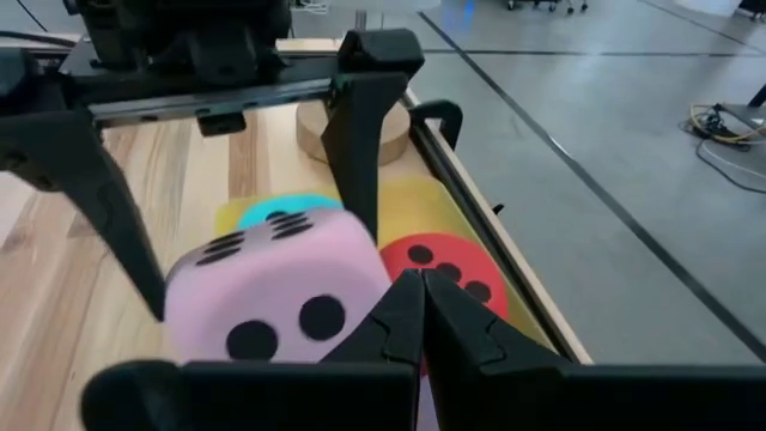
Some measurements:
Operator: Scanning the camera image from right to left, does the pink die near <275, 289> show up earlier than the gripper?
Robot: no
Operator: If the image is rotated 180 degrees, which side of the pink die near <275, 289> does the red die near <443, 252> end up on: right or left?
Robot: left
